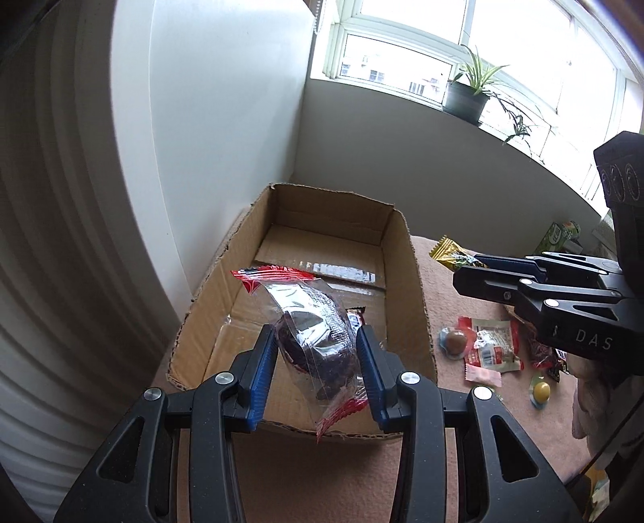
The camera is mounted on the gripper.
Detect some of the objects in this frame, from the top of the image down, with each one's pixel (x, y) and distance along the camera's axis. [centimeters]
potted green plant: [467, 103]; 53.0 cm
cardboard box: [362, 246]; 32.6 cm
brown round candy: [455, 341]; 22.5 cm
pink packet: [481, 375]; 20.2 cm

